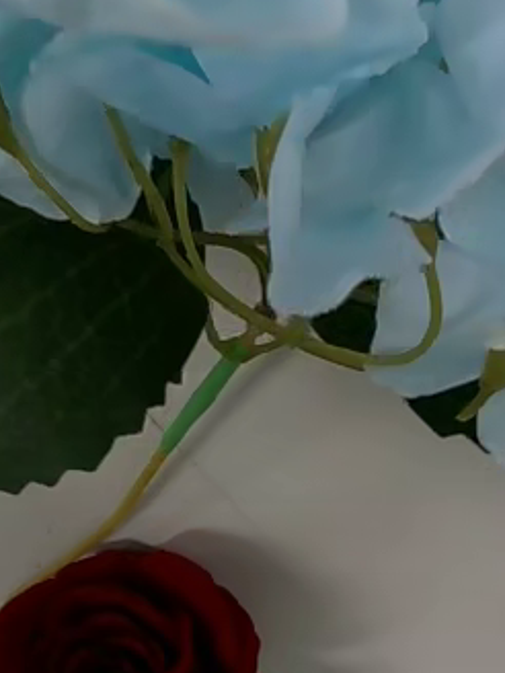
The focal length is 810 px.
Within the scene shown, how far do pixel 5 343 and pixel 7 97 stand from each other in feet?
0.111

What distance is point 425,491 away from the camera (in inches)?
8.70

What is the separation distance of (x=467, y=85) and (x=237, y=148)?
0.026 m

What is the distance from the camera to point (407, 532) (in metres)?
0.231

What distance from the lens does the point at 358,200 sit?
0.081m

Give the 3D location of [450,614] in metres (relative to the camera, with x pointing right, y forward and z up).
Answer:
(0.059, 0.249, -0.082)

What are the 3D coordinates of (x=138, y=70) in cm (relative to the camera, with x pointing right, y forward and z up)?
(-1.2, 8.0, 2.7)

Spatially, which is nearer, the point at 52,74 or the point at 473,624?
the point at 52,74

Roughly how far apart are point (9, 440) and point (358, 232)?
0.194 ft

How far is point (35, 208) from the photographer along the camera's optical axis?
0.108m

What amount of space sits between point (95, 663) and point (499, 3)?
0.200 metres

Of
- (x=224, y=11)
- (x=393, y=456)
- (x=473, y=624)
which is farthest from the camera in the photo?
(x=473, y=624)

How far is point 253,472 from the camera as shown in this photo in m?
0.225

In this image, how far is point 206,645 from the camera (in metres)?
0.224

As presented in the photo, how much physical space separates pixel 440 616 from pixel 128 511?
9.8 cm

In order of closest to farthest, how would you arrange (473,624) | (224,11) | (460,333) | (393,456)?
(224,11) < (460,333) < (393,456) < (473,624)

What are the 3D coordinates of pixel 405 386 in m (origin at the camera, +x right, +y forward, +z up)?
(0.020, 0.106, -0.006)

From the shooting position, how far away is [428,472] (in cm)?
21.7

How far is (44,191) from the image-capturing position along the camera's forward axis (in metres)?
0.102

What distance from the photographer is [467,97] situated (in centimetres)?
7.9

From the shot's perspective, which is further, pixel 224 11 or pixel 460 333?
pixel 460 333

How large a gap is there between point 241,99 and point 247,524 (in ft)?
0.575
